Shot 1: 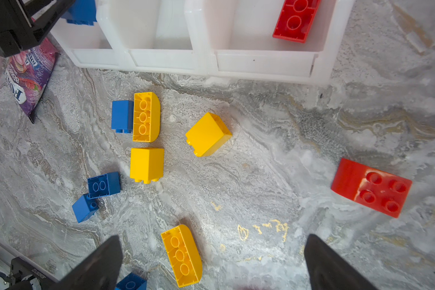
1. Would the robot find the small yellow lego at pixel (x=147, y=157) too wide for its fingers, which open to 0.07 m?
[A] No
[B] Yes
A
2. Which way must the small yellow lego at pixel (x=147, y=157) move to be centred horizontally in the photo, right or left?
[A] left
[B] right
B
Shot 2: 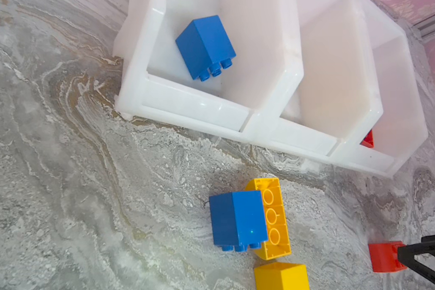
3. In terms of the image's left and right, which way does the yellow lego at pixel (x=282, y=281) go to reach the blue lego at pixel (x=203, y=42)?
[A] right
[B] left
B
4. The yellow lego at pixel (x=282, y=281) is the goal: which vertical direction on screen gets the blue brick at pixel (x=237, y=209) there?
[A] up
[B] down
B
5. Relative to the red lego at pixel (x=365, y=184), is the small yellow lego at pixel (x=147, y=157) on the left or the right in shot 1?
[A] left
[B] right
A
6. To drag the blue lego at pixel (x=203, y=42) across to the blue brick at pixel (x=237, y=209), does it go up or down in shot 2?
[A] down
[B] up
A
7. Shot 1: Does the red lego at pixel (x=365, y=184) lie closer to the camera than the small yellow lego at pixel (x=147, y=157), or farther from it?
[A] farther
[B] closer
B
